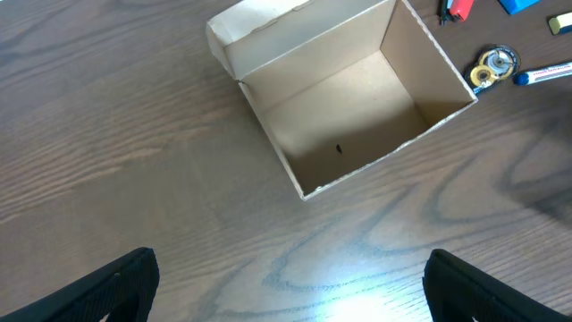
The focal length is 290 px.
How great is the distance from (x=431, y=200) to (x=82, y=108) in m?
0.495

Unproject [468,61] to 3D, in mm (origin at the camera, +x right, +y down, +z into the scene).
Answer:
(237, -131, 378)

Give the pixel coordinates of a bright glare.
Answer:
(358, 300)

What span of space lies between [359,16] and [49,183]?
0.460 meters

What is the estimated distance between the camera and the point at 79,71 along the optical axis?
1.414 feet

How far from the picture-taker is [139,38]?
43.1 centimetres

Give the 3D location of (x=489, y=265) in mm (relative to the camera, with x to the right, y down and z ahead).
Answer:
(235, 121, 335)

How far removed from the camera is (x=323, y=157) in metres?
0.374

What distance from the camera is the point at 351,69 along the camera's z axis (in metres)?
0.390

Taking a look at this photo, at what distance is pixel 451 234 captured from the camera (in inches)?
13.57

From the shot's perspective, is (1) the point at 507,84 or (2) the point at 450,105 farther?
(1) the point at 507,84

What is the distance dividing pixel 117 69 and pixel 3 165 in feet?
0.701

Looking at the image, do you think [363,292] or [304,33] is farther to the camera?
[363,292]

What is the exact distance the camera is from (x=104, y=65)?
428mm

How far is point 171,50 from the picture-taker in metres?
0.422

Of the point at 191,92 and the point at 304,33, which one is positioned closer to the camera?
the point at 304,33

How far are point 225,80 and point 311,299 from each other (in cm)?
30.8

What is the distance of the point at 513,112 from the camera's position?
36.1 centimetres
